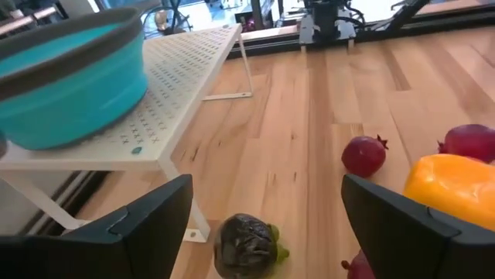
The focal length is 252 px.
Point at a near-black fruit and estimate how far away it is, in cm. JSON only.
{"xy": [247, 246], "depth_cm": 21.6}
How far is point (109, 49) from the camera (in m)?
0.198
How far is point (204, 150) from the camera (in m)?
0.412
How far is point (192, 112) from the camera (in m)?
0.254
